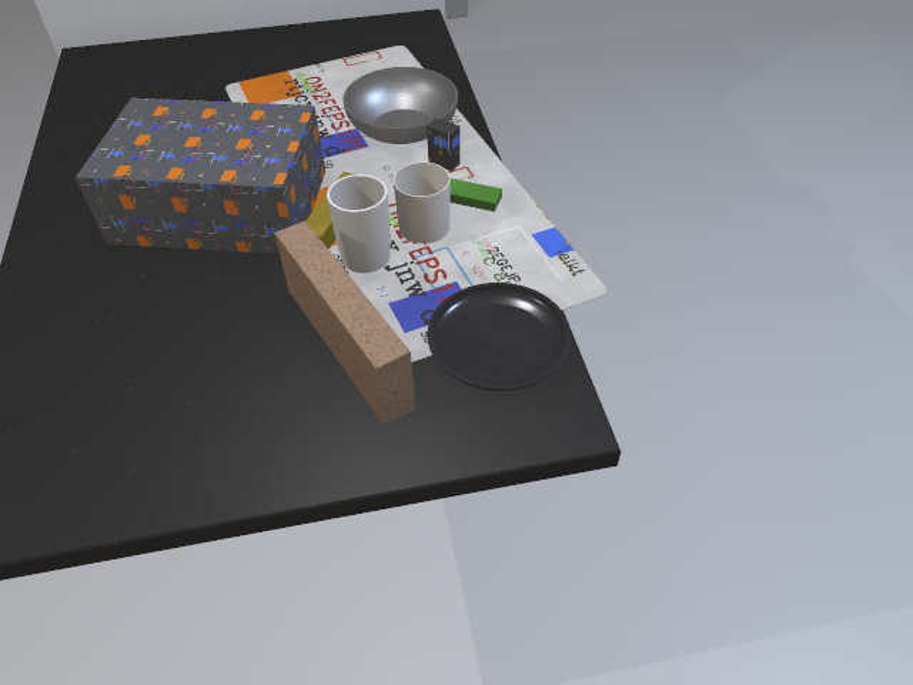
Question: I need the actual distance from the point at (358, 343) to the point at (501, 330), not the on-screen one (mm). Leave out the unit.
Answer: 187

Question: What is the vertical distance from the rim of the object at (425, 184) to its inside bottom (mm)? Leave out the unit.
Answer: 68

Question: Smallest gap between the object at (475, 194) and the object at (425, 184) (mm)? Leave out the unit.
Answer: 23

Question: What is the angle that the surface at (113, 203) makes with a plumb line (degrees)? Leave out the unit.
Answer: 0

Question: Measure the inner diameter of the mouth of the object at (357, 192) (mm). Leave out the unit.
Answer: 61

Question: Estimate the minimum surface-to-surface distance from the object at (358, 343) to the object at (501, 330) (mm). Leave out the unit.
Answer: 44

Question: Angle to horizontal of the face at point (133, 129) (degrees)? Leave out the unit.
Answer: 0

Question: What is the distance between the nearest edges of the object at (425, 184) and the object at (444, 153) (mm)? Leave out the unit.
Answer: 84

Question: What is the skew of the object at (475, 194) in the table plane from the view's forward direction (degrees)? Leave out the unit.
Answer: 70

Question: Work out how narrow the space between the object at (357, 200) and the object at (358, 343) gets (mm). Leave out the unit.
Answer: 33

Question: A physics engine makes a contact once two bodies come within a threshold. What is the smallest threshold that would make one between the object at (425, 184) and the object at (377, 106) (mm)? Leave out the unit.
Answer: 108

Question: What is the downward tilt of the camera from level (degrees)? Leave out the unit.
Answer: 49

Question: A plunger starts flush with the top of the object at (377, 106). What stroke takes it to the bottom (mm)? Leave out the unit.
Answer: 46

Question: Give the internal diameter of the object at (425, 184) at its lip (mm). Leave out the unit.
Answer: 65

